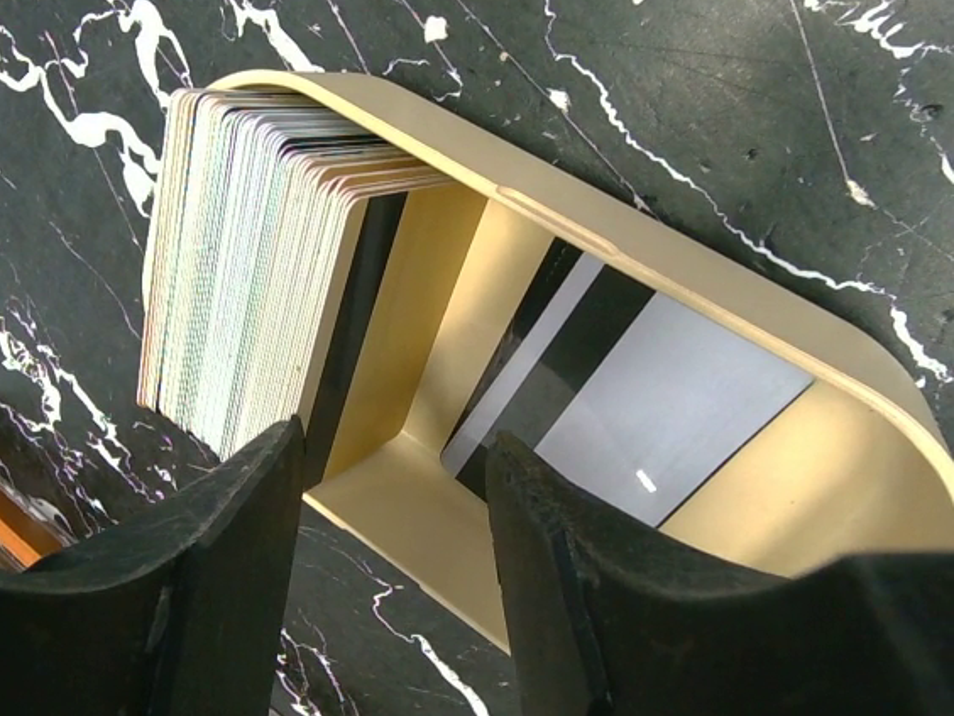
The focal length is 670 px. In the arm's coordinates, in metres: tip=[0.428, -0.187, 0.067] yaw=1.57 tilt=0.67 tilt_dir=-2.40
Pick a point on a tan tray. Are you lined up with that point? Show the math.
Tan tray: pixel (849, 469)
Going straight down, the gripper lands at: (478, 362)
Gap right in the image: about 0.093 m
Gap up in the image: about -0.008 m
Image right, in the arm's axes = (cos(yaw), sin(yaw)) = (cos(1.57), sin(1.57)) = (0.001, 1.000)
Image up, in the arm's axes = (-sin(yaw), cos(yaw)) = (-1.000, 0.001)
Move = gap right * image right + gap up * image up = 0.093 * (0.001, 1.000) + (-0.008) * (-1.000, 0.001) = (0.008, 0.093) m
New position = tip + move = (0.428, -0.187) + (0.008, 0.093) = (0.436, -0.094) m
Distance to move = sqrt(0.008^2 + 0.093^2) = 0.093 m
Lined up (within 0.02 m)? 0.093 >= 0.02, so no
